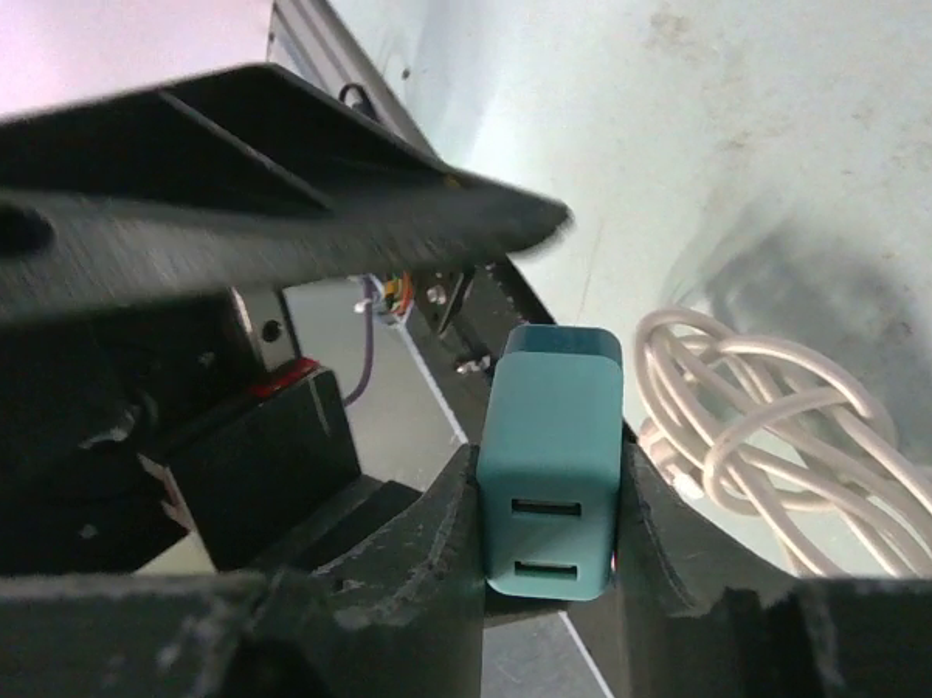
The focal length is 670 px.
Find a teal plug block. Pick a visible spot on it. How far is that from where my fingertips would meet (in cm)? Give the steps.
Where the fingertips would meet: at (551, 453), depth ≈ 14.9 cm
Teal plug block: at (551, 442), depth ≈ 12.0 cm
Ahead = object depth - fingertip depth = 12.0 - 14.9 = -2.9 cm
Right of the fingertips ≈ 0.0 cm
Down from the fingertips ≈ -0.5 cm
Straight-line distance = sqrt(ahead^2 + right^2 + down^2) = sqrt((-2.9)^2 + 0.0^2 + (-0.5)^2) = 2.9 cm
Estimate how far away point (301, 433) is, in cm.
17.8
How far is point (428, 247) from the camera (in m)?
0.105
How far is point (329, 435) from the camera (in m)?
0.186
